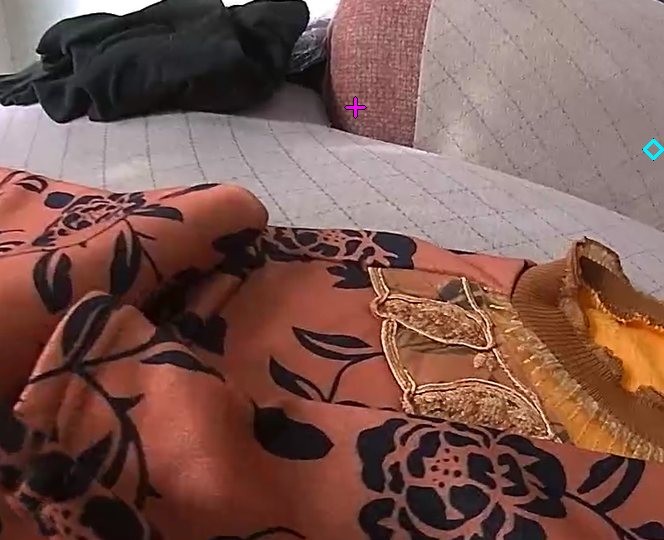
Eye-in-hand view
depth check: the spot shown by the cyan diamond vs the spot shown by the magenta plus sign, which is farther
The spot shown by the magenta plus sign.
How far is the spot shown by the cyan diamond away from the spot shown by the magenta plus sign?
26.4cm.
